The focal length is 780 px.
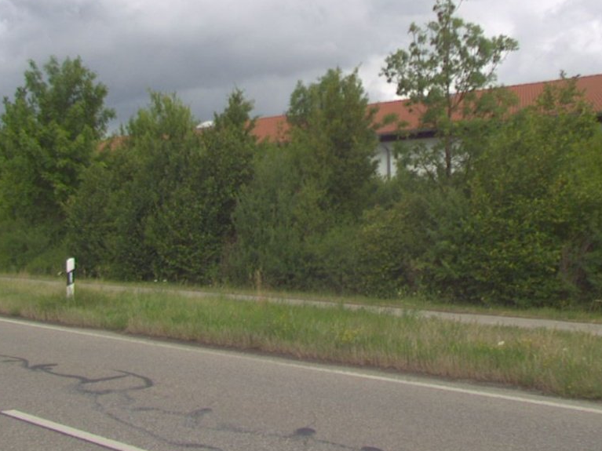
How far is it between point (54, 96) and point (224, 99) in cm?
696

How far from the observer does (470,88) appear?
1923cm

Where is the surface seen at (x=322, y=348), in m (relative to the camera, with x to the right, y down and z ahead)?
(0.25, 1.48, 9.70)

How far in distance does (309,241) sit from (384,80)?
14.6 feet

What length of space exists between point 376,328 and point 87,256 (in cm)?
1655

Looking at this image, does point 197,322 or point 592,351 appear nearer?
point 592,351

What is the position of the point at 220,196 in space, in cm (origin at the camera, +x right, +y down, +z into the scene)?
(-238, -82, 2273)

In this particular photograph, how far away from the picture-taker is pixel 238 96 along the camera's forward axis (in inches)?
1058

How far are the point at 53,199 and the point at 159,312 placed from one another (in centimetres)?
1702

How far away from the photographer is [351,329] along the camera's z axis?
440 inches

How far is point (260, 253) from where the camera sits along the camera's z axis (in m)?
20.8

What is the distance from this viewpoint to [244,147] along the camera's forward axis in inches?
926

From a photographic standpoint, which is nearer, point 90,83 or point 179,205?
point 179,205

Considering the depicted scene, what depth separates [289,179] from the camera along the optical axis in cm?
2129

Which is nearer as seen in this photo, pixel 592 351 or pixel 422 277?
pixel 592 351

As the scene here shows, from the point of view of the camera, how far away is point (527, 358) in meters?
8.33

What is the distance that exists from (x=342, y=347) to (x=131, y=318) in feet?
14.7

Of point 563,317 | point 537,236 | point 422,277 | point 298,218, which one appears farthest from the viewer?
point 298,218

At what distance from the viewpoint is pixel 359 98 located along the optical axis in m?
23.2

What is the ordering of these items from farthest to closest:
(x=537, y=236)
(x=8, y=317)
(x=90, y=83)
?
(x=90, y=83) > (x=537, y=236) > (x=8, y=317)

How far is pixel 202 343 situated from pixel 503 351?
13.6 feet

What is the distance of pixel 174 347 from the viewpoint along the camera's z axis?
35.8 feet

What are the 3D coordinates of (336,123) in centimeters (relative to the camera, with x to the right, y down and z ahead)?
(102, -292, 2306)
